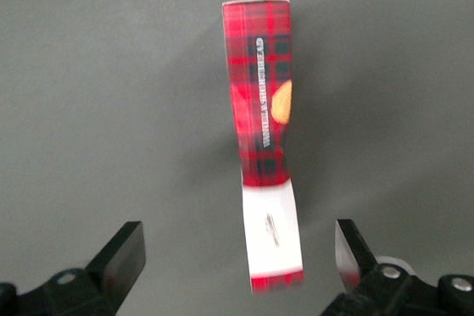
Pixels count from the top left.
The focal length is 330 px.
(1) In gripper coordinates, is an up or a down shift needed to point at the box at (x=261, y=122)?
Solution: Up
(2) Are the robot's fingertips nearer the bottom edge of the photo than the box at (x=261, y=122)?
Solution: Yes
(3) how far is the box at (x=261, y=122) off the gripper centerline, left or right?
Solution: Right: 1.2 centimetres
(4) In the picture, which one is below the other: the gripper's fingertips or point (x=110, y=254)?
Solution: Point (x=110, y=254)
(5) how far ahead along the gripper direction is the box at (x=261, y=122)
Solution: 6.0 centimetres
